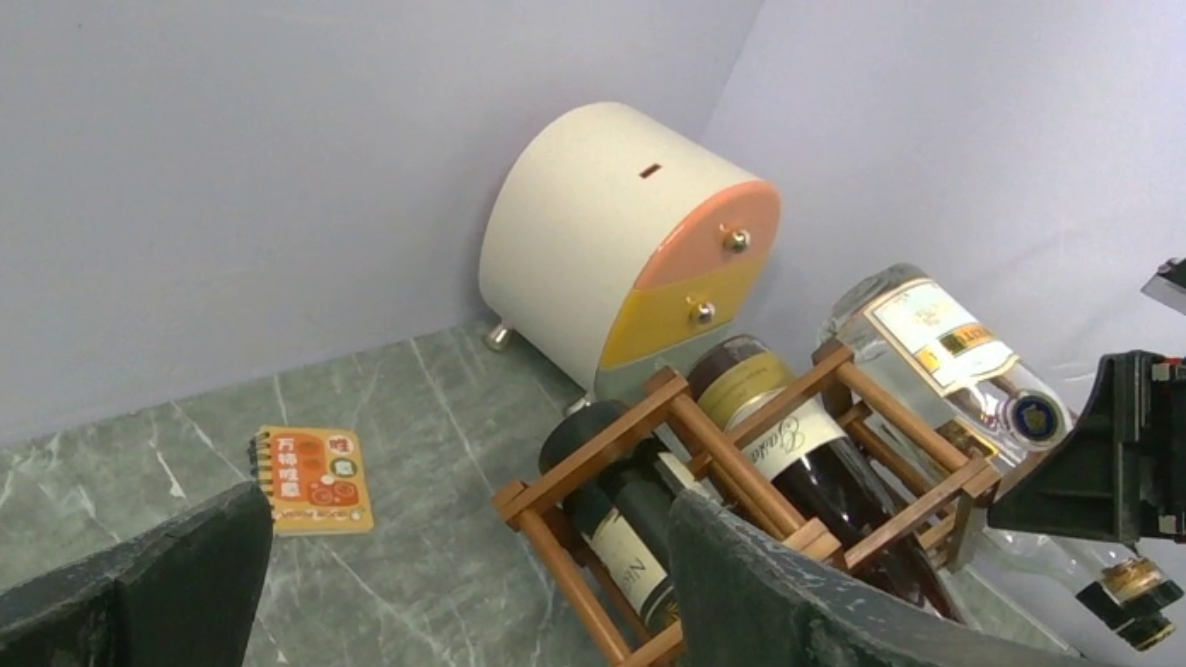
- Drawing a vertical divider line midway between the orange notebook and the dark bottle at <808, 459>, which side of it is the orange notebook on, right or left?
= left
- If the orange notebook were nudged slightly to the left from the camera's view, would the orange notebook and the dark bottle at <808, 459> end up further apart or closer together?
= further apart
